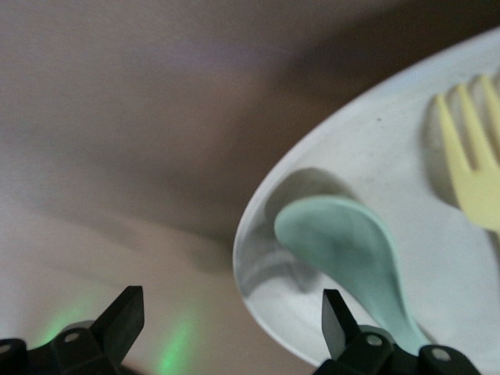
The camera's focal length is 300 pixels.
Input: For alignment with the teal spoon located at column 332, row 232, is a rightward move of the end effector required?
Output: Yes
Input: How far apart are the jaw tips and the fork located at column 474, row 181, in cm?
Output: 12.5
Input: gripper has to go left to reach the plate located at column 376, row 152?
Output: No
